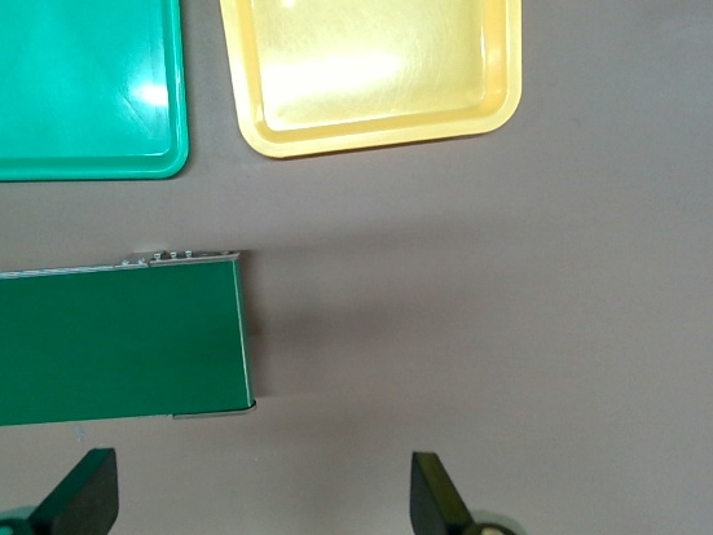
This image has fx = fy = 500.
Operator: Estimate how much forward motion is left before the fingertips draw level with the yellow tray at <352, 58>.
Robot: 13.5 inches
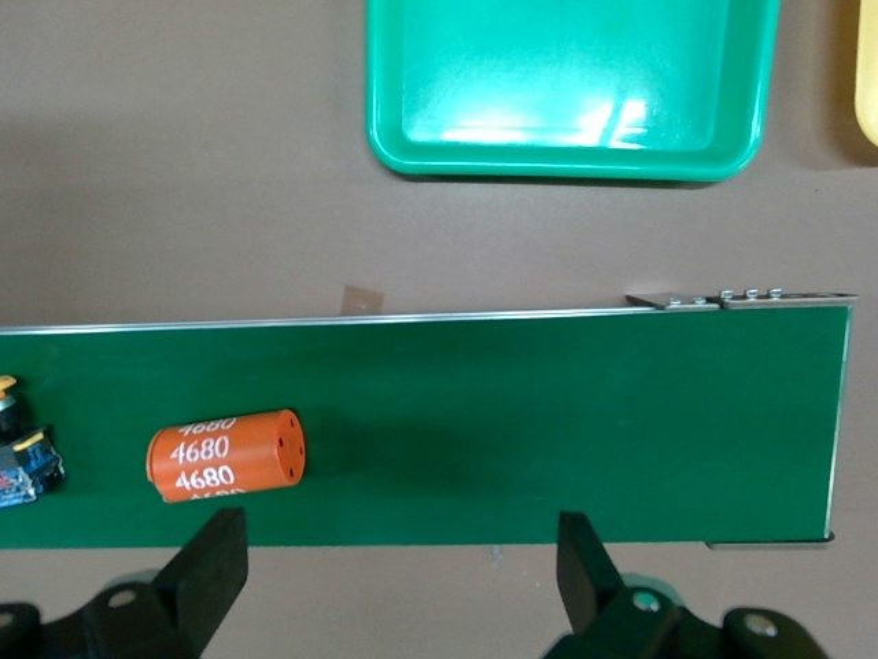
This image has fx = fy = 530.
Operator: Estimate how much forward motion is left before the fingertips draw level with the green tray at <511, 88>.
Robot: 8.5 inches
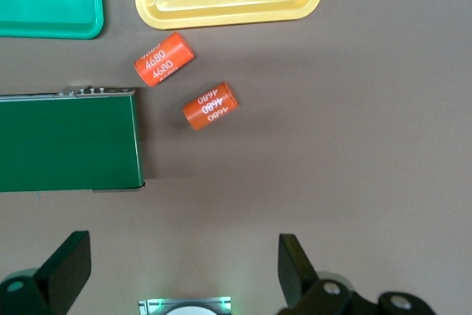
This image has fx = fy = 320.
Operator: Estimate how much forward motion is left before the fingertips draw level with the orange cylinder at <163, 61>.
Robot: 12.9 inches
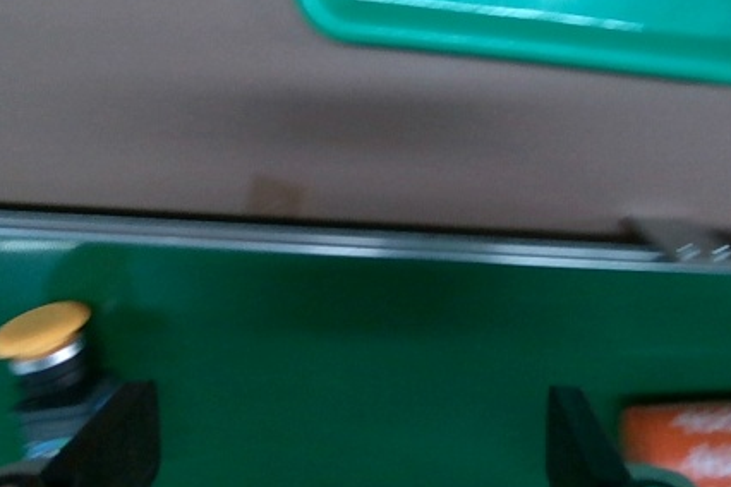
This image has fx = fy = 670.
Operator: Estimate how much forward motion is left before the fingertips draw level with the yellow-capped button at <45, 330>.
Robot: 4.9 inches
